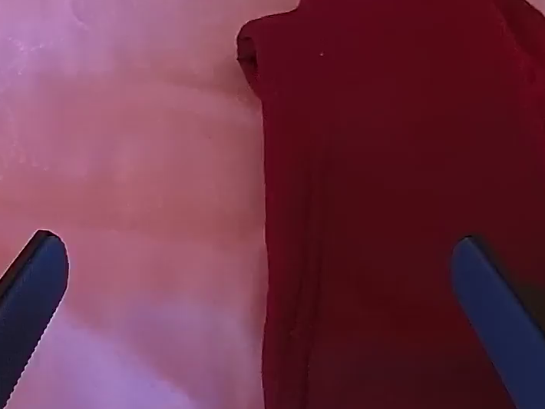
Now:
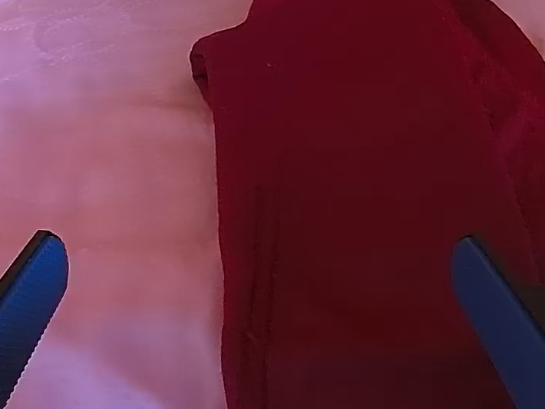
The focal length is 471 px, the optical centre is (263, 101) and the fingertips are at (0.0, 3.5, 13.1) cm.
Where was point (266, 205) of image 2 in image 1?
[320, 196]
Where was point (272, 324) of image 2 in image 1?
[321, 319]
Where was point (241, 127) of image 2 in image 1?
[290, 115]
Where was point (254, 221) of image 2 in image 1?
[306, 212]
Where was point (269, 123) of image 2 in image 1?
[325, 111]
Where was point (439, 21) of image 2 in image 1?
[489, 25]
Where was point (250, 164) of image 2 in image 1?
[303, 152]
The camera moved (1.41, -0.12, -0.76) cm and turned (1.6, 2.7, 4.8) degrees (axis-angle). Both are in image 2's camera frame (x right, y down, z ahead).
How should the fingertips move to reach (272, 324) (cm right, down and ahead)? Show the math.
Same point in image 1: (321, 319)
Lens distortion: too large to triangulate
Depth by eye ≈ 16.0 cm
Right of the camera ≈ 0.3 cm
Down from the camera ≈ 8.2 cm
Offset = (right, down, depth) - fingertips = (0.3, 8.2, 16.0) - (0.0, 3.5, 13.1) = (0.3, 4.7, 2.9) cm
If I closed now, would that point be between the fingertips? no
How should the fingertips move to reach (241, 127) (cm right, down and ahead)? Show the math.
Same point in image 1: (290, 115)
Lens distortion: small
With the camera's turn undone = (290, 115) rotated by (-1.6, -2.7, -4.8) degrees = (269, 127)
Shift in x = 269 - 241 = 28 px
Pixels from centre = 269 - 263 = 6 px
Depth = (focal length × move right - pixels from centre × move ahead) / shift = (471 × 1.41 - 6 × (-0.76)) / 28 = (664.11 - (-4.56)) / 28 = 668.67 / 28 = 23.9 cm
Right of the camera = (x - centre x) × depth / focal length = (241 - 263) × 23.9 / 471 = -1.1 cm
Down from the camera = (y - centre y) × depth / focal length = (127 - 101) × 23.9 / 471 = 1.3 cm
Offset = (right, down, depth) - fingertips = (-1.1, 1.3, 23.9) - (0.0, 3.5, 13.1) = (-1.1, -2.2, 10.8) cm
If I closed now, would that point be between the fingertips? no
